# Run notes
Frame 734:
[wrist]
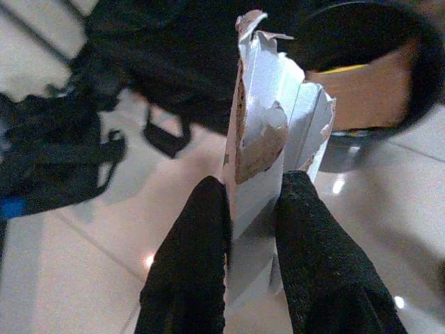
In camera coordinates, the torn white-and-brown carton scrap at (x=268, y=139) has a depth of seven centimetres.
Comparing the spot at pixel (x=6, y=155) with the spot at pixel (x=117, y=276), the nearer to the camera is the spot at pixel (x=6, y=155).
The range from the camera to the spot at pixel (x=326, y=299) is six centimetres.
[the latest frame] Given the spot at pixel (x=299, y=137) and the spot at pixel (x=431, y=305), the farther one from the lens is the spot at pixel (x=431, y=305).
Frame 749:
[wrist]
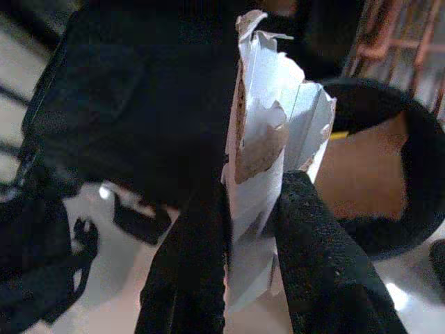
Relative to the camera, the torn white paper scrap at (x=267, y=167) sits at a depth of seven centimetres.
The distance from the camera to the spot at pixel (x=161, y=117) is forty-four centimetres.
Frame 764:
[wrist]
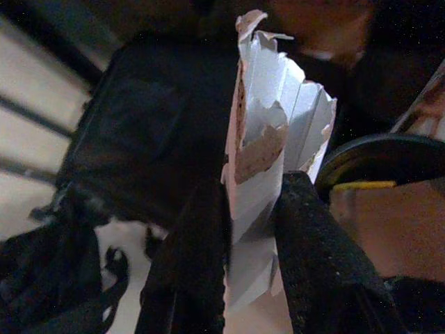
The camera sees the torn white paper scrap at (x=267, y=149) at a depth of seven centimetres.
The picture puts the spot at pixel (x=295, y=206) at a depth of seven centimetres.
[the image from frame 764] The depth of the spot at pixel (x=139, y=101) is forty-eight centimetres.
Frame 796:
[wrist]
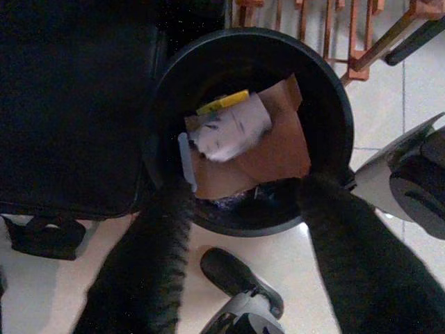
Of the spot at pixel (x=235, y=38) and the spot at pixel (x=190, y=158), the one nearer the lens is the spot at pixel (x=235, y=38).
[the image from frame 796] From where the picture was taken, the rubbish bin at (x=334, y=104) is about thirty-five centimetres away.
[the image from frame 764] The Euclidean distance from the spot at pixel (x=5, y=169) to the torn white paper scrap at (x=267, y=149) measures seventy-one centimetres.
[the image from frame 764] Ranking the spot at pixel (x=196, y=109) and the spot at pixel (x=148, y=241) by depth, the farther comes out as the spot at pixel (x=148, y=241).
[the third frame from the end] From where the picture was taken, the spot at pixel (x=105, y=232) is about sixty-six centimetres away.
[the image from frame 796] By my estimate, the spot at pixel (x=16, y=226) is fifty-five centimetres from the camera.
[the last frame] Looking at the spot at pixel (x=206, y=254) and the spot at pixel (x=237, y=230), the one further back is the spot at pixel (x=206, y=254).
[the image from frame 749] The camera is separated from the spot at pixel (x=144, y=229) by sixty-three centimetres.
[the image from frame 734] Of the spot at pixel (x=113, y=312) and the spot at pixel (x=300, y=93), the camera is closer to the spot at pixel (x=300, y=93).
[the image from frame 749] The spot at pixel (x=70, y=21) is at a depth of fifty-two centimetres.
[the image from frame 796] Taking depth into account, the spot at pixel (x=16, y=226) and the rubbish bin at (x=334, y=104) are sixty-two centimetres apart.
